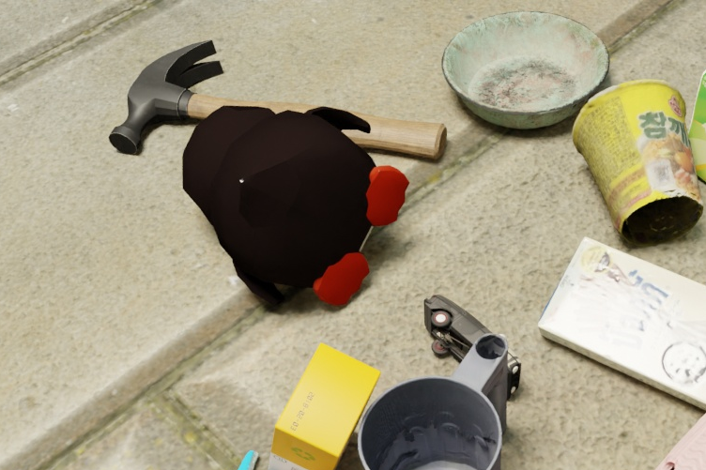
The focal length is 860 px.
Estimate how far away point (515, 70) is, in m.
0.80
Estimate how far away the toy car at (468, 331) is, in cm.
63.6
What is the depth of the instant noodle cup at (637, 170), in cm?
70.9
